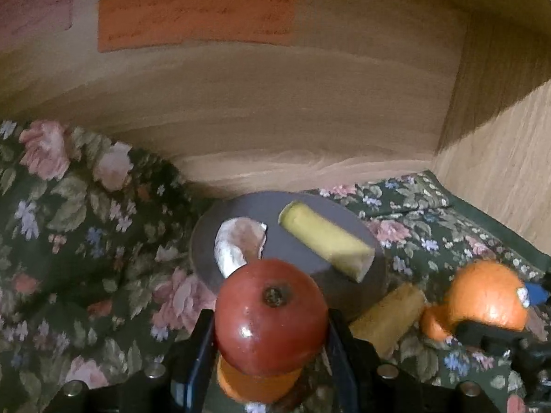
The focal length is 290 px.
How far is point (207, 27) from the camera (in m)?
0.22
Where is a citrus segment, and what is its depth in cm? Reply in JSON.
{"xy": [237, 244], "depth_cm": 25.6}
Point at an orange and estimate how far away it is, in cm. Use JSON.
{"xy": [256, 386], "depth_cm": 14.9}
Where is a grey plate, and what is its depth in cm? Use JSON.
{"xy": [319, 265], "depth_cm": 27.9}
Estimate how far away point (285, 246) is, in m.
0.30
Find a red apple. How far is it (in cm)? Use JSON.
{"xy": [272, 316], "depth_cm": 9.6}
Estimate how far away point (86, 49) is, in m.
0.19
